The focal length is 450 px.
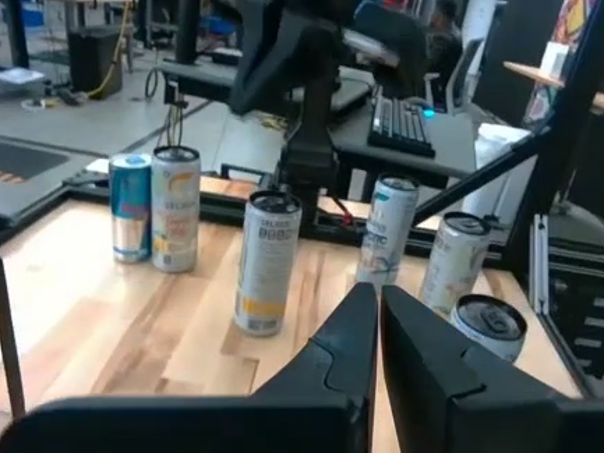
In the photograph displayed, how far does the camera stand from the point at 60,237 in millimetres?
638

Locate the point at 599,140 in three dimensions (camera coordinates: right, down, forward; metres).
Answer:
(2.057, -0.600, 2.954)

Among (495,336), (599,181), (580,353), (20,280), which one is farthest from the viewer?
(599,181)

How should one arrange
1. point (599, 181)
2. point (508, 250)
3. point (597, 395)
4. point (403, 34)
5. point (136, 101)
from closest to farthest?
point (403, 34)
point (597, 395)
point (508, 250)
point (599, 181)
point (136, 101)

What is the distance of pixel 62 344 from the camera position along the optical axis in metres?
0.465

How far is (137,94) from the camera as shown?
171.86 inches

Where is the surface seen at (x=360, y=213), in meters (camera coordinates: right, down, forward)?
(0.109, -0.023, 0.825)

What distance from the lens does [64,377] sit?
1.414ft

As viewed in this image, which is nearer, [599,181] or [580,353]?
[580,353]

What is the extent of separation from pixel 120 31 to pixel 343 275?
14.291 ft

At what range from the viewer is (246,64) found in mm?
311

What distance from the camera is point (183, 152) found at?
0.560 meters

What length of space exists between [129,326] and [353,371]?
0.486 m

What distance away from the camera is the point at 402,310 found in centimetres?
8.8

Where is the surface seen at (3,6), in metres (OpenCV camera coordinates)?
(-2.339, -1.736, 3.708)

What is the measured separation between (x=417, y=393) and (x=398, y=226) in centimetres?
50.9

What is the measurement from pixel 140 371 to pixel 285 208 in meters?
0.211

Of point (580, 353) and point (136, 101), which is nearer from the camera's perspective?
point (580, 353)

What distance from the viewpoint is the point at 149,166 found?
1.832 ft

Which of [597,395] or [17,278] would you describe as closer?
[597,395]

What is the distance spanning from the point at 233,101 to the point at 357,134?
77.5cm

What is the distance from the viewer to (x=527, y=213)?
67.6cm

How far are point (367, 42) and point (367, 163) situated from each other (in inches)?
27.61
